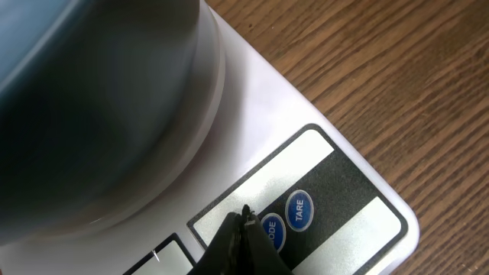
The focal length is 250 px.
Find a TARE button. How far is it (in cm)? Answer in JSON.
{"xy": [299, 207], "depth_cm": 9.8}
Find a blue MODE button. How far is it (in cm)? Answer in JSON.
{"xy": [272, 221], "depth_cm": 9.8}
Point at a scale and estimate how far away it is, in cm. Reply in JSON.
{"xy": [276, 163], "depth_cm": 10.3}
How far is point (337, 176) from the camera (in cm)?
9.9
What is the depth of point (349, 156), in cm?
10.0
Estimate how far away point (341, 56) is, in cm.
13.6
